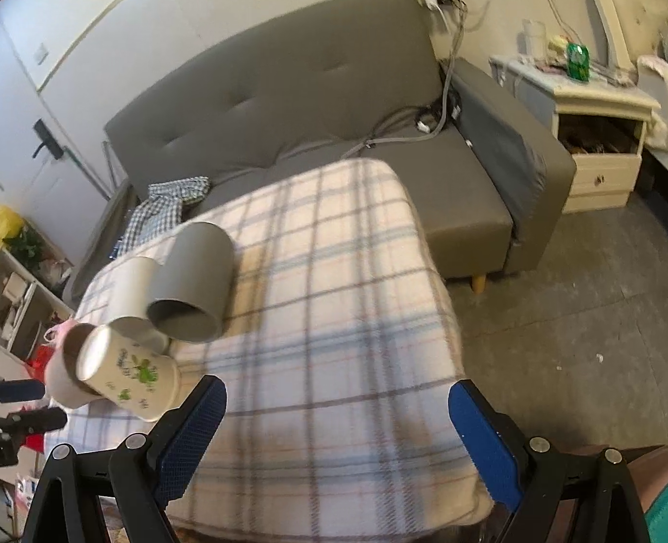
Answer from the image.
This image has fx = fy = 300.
| spatial distance the surface at <282, 156> to the surface at <508, 451> | 93.8 cm |
| camera depth of the surface at <557, 168> | 35.8 cm |
| the surface at <509, 207> depth value | 49.9 cm |
| the surface at <282, 156> z-depth | 87.8 cm |
| the surface at <508, 451> distance from viewpoint | 5.9 cm |
